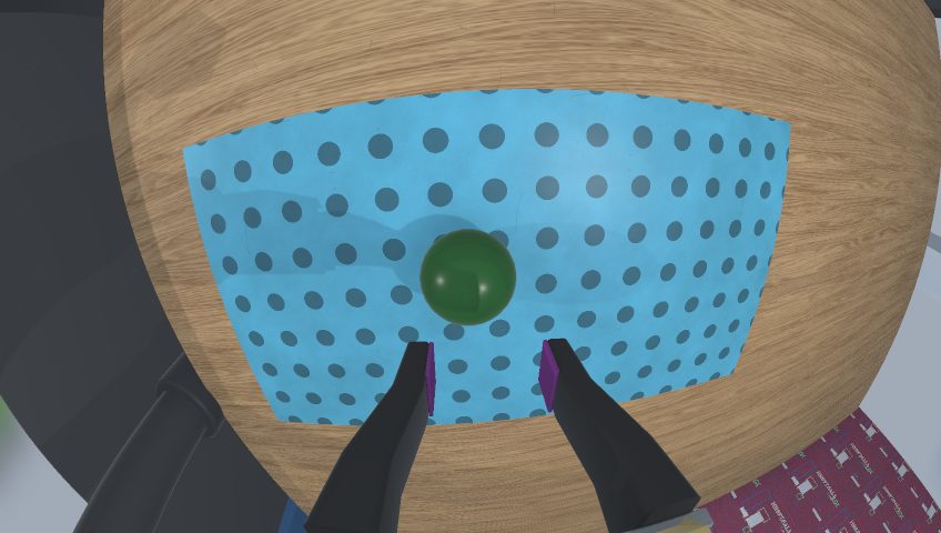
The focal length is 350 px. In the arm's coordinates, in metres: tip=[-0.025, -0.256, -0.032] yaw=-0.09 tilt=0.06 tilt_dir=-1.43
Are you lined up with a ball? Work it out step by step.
Ball: pixel (467, 277)
Spot straight below the gripper: (479, 297)
Gap right in the image ≈ -0.006 m
Gap up in the image ≈ 0.011 m
Image right, in the arm's axes = (cos(yaw), sin(yaw)) = (cos(-0.09), sin(-0.09)) = (0.996, -0.090)
Image up, in the arm's axes = (-sin(yaw), cos(yaw)) = (0.090, 0.996)
Move = gap right × image right + gap up × image up = -0.006 × (0.996, -0.090) + 0.011 × (0.090, 0.996) = (-0.005, 0.011) m
Target = tip + move = (-0.025, -0.256) + (-0.005, 0.011) = (-0.030, -0.245) m
Length of the move = √((-0.005)² + 0.011²) = 0.012 m
Lined up (within 0.02 m)? 0.012 < 0.02, so yes
